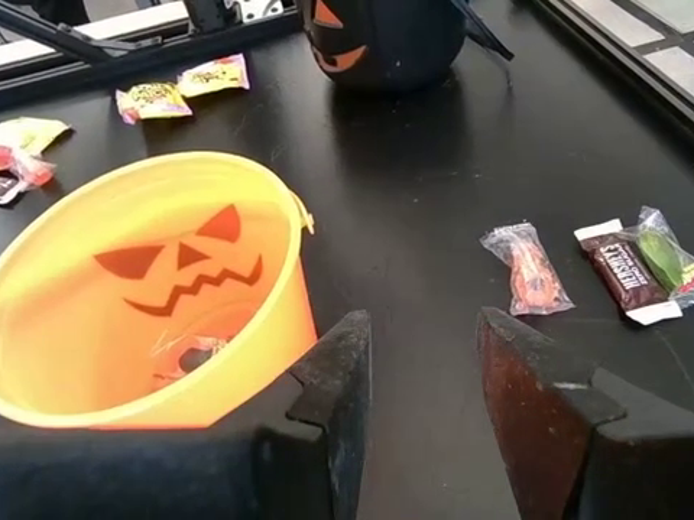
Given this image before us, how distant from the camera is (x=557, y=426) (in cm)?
6.7

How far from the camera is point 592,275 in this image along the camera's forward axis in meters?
0.29

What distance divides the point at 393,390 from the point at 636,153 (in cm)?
26.6

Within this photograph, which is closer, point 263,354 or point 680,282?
point 263,354

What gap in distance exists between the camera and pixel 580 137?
1.220 feet

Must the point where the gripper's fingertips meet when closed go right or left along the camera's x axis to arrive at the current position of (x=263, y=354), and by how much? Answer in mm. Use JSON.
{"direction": "left", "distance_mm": 50}

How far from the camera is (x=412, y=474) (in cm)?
24.2

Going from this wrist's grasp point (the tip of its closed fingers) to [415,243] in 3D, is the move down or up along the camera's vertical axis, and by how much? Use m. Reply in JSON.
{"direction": "up", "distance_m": 0.030}

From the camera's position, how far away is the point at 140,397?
0.28m

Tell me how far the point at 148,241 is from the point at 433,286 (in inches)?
7.03

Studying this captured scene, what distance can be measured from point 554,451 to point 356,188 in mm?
326

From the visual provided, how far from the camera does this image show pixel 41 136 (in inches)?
19.92

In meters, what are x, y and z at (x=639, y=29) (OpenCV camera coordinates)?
(1.218, -0.959, 1.860)

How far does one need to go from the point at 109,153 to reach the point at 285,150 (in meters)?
0.19

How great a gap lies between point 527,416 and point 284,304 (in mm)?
127

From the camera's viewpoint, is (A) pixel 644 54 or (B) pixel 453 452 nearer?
(B) pixel 453 452

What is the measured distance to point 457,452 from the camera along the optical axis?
0.24 metres

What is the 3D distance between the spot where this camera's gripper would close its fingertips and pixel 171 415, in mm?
112

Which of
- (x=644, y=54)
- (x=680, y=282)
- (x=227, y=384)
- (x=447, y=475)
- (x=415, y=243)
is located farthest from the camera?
(x=644, y=54)

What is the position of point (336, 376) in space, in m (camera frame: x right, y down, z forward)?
(-0.002, 0.018, 0.072)

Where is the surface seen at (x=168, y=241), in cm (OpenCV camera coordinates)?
(-10.7, -1.1, 28.9)

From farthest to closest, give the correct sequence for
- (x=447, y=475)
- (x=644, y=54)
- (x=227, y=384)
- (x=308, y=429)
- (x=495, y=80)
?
(x=644, y=54) → (x=495, y=80) → (x=447, y=475) → (x=227, y=384) → (x=308, y=429)

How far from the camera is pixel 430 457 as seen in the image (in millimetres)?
245

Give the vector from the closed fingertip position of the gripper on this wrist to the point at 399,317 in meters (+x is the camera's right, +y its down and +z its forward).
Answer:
(0.017, 0.019, 0.193)

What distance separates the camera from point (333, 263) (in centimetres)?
33.9

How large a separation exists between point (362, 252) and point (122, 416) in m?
0.20
